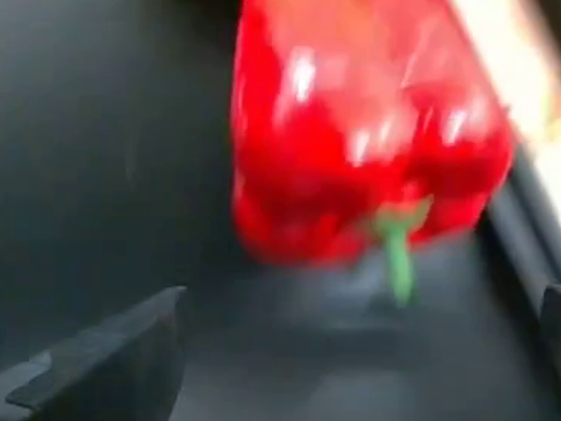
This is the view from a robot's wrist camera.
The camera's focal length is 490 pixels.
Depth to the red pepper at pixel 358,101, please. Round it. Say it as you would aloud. ten centimetres
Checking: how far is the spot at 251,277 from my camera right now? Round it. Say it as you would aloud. seventeen centimetres
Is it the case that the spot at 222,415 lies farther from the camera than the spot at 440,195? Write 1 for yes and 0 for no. 1
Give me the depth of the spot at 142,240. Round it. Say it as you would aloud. seventeen centimetres
